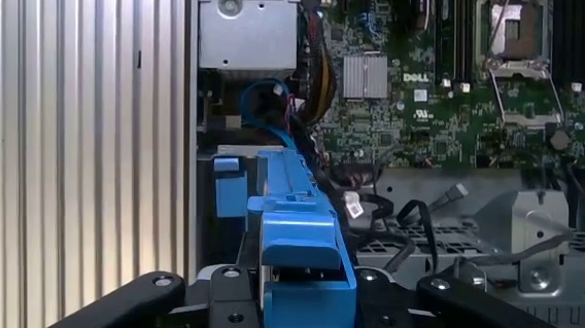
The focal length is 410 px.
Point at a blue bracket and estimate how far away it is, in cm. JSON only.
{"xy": [231, 184], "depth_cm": 27.0}
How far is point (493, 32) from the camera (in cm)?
40.9
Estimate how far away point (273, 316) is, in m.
0.103
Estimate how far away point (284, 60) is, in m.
0.263
